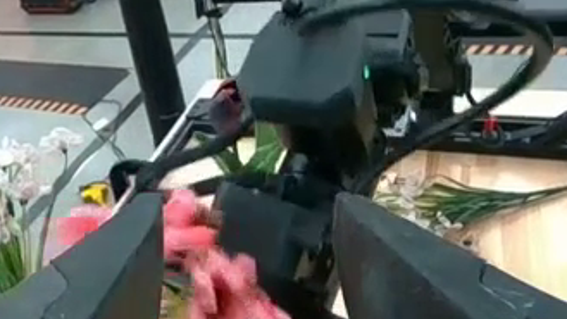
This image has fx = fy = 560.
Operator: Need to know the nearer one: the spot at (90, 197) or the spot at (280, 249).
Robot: The spot at (280, 249)
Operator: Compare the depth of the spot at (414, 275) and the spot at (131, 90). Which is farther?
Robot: The spot at (131, 90)
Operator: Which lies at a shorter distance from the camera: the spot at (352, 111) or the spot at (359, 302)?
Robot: The spot at (359, 302)
